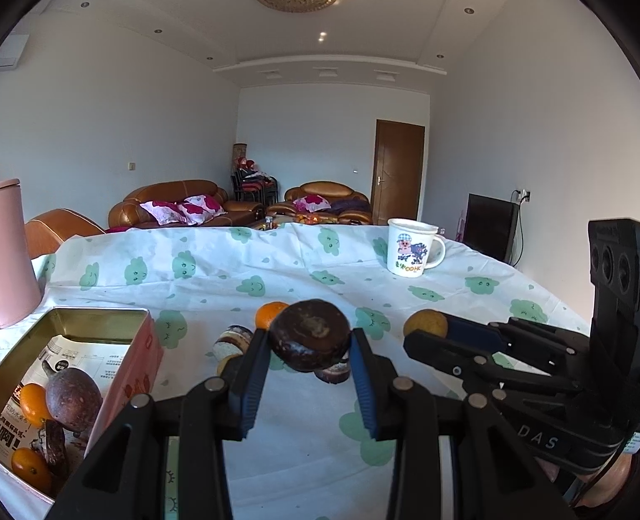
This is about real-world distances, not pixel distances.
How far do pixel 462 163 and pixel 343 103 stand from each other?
8.056 ft

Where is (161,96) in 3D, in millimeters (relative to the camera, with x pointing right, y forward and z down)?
(-1978, 2280, -2125)

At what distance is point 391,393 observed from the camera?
2.87 inches

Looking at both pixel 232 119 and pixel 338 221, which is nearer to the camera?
pixel 338 221

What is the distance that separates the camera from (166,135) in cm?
260.3

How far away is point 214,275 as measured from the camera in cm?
40.0

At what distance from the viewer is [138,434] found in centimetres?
4.4

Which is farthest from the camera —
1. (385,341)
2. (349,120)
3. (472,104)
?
(349,120)

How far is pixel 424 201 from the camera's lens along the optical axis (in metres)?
4.260

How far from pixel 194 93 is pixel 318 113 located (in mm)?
2189

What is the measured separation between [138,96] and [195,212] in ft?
5.520

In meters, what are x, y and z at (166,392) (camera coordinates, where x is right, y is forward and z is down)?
(-0.128, 0.163, 0.110)

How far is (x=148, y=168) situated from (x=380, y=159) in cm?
365.0

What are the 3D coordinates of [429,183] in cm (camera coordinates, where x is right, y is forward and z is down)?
(188.6, 397.1, -132.1)

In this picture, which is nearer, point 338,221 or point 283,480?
point 283,480

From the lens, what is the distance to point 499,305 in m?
0.339

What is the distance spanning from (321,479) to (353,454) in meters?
0.030

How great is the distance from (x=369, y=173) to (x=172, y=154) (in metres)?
3.190

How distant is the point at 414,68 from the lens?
2.851 m

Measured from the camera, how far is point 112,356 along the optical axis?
0.593 ft

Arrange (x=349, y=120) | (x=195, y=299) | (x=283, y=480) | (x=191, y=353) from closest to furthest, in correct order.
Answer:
1. (x=283, y=480)
2. (x=191, y=353)
3. (x=195, y=299)
4. (x=349, y=120)

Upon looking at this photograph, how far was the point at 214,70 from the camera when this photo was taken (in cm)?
310.7
